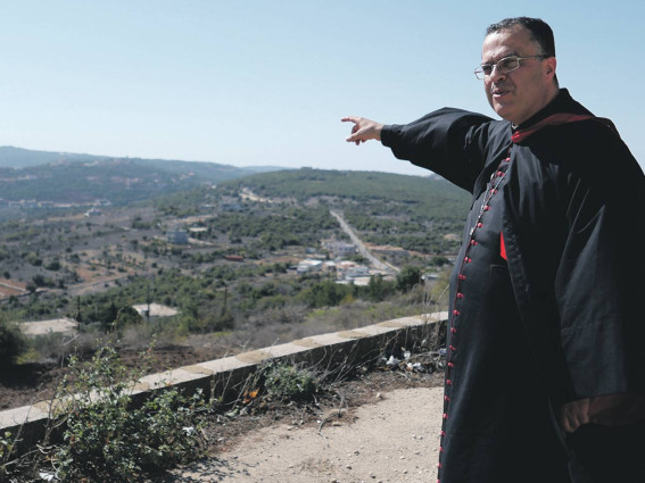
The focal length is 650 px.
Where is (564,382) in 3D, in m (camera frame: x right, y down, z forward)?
(0.61, 0.36, 1.64)

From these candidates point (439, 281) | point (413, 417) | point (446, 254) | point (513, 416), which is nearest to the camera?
point (513, 416)

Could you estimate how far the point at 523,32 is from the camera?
72.0 inches

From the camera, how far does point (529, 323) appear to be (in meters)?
1.69

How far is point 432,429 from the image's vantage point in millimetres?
4031

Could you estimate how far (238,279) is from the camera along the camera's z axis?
4822cm

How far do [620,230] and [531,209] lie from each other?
25 cm

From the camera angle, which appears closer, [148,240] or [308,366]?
[308,366]

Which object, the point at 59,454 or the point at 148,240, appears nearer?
the point at 59,454

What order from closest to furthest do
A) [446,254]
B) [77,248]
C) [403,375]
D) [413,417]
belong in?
[413,417] → [403,375] → [446,254] → [77,248]

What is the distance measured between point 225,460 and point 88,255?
6962 cm

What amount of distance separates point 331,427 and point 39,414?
173cm

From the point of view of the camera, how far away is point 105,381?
11.9 ft

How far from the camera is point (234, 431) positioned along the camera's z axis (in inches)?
157

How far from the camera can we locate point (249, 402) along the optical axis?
14.2 ft

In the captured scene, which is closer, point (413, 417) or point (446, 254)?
point (413, 417)

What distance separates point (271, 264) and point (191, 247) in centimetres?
1796

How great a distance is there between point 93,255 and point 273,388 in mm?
69073

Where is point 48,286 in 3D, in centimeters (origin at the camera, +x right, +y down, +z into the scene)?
(-2266, 378, 5321)

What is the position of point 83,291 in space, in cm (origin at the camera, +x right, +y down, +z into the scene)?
(-1875, 394, 5056)

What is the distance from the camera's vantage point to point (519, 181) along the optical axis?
1839mm

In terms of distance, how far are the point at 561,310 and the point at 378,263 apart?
55.9 metres

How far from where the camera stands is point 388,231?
261ft
